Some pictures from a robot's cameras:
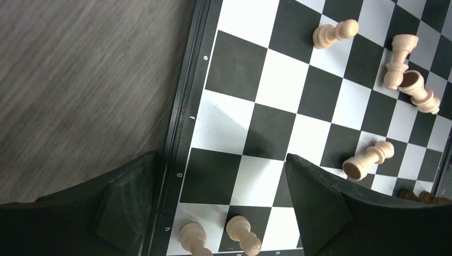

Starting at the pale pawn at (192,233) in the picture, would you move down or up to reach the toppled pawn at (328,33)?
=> up
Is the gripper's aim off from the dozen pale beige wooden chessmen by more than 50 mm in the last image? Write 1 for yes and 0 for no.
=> 1
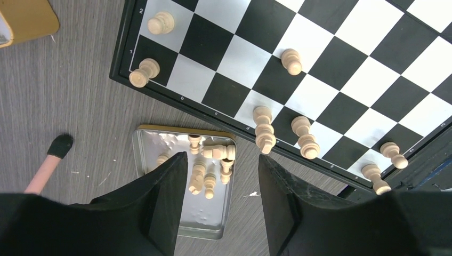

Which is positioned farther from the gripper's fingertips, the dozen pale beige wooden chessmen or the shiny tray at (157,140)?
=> the shiny tray
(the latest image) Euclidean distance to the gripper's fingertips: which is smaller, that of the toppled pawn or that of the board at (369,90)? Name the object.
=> the toppled pawn
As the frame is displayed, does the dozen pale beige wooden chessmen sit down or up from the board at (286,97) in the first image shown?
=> down
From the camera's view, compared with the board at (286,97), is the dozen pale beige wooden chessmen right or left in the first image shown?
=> right
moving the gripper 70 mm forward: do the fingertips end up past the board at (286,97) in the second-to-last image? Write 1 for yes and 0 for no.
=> 1
